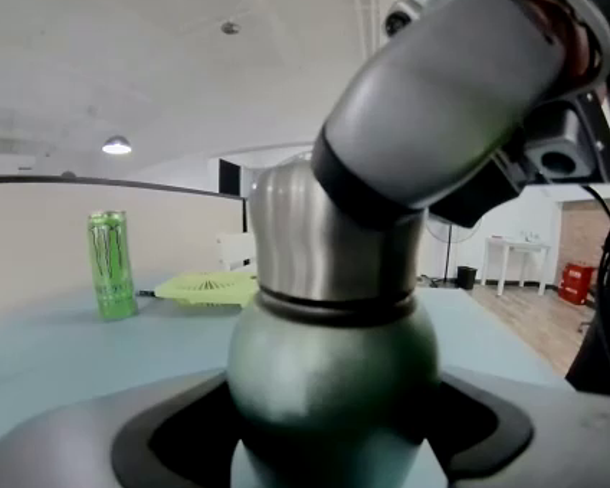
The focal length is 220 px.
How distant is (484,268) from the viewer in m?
2.653

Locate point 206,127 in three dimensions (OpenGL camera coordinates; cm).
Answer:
(-186.4, 221.7, -372.8)

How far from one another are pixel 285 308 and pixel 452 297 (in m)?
0.363

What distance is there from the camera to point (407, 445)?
0.065m

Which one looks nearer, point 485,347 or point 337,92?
point 485,347

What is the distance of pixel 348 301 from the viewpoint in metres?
0.068

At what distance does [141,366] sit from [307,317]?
7.95 inches

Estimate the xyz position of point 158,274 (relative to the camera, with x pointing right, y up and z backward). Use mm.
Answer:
(-425, -80, -565)

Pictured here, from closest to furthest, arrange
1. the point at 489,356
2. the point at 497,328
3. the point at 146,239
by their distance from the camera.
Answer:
the point at 489,356, the point at 497,328, the point at 146,239

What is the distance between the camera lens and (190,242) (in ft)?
2.574

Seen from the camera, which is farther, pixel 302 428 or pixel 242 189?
pixel 242 189

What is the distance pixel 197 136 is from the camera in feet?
12.563

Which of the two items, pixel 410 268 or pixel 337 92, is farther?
pixel 337 92

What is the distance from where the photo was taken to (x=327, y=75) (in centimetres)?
303.5

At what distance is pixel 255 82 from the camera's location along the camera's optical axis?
3.286 metres

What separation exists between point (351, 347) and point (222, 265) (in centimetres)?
72.1

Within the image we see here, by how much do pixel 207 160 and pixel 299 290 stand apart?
4606mm

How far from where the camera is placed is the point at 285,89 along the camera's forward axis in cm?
322.9

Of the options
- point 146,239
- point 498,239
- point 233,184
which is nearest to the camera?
point 146,239

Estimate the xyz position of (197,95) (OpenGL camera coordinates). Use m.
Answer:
(-2.041, 2.829, -3.537)

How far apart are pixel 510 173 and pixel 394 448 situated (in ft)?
0.475

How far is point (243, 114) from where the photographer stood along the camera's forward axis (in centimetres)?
349.8

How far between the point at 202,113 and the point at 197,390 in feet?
15.677
